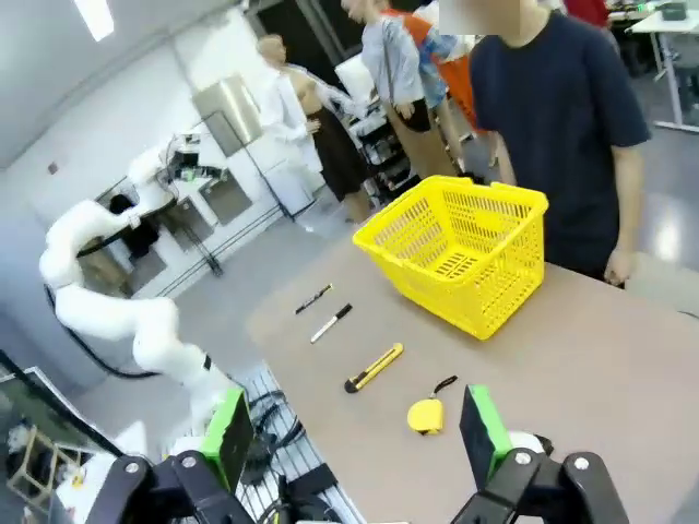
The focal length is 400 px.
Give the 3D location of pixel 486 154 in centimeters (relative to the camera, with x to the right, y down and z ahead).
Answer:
(125.6, -107.6, 340.7)

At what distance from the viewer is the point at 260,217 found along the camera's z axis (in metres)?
4.358

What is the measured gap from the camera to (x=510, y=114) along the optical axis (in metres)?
0.816

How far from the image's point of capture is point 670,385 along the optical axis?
1.423ft

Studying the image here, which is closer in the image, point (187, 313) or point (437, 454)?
point (437, 454)

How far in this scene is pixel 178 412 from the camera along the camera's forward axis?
8.552 ft

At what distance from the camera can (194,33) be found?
3.487 meters

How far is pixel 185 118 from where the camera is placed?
12.374 ft

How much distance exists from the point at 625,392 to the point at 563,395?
0.102 meters

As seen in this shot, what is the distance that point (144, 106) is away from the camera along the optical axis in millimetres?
3538

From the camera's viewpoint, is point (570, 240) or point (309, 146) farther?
point (309, 146)

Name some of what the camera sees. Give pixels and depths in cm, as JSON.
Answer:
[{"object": "knife", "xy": [374, 368], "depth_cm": 78.2}, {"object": "tape measure", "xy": [426, 415], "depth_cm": 61.6}]

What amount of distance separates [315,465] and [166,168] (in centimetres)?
88.3

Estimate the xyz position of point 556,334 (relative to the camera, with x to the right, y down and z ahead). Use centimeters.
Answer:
(36.3, 11.2, 62.8)

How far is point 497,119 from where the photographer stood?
86.9 cm

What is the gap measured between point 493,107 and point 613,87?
1.016ft

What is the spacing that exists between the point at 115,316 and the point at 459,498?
0.863 m
